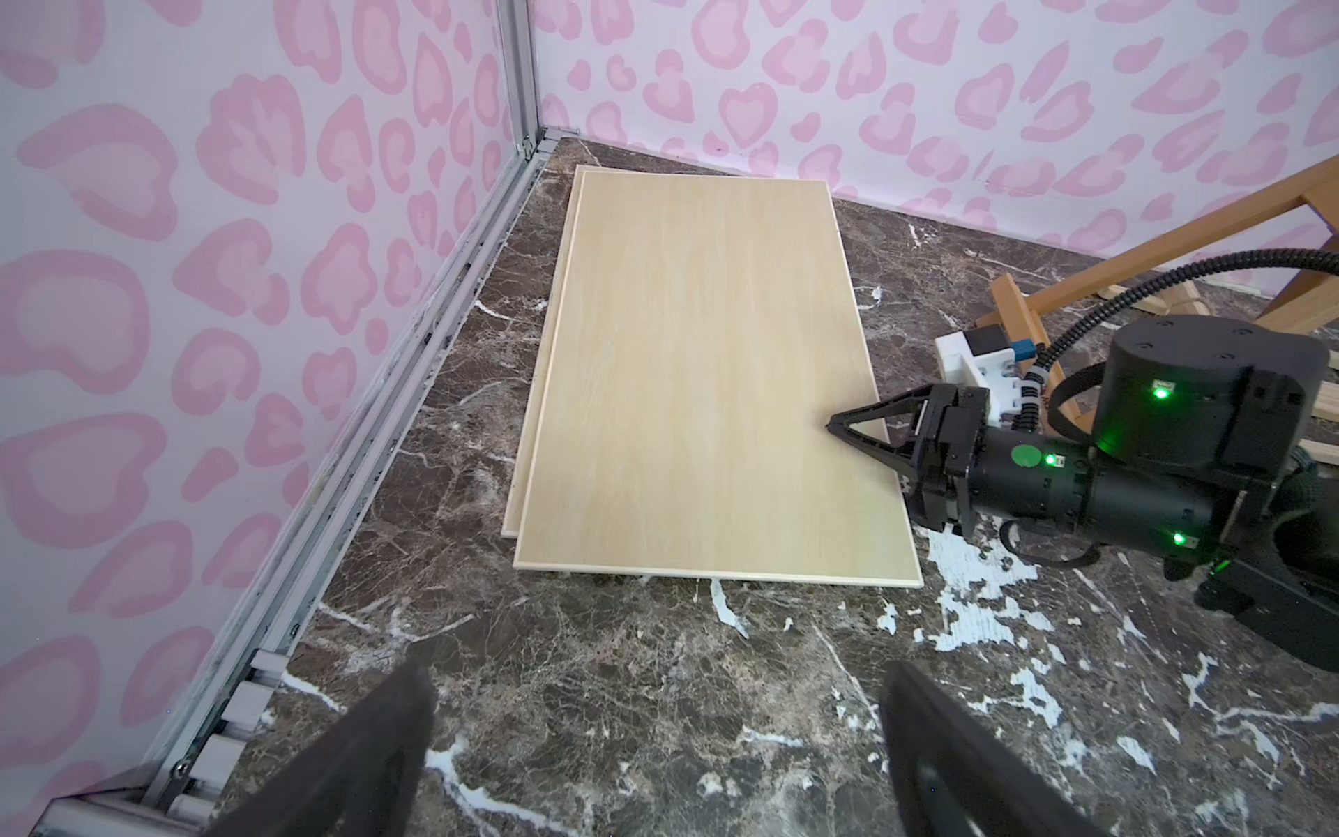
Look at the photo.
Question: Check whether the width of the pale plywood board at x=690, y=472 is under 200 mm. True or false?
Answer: false

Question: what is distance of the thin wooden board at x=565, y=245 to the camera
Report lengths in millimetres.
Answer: 516

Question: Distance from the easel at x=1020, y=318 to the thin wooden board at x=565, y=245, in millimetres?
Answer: 470

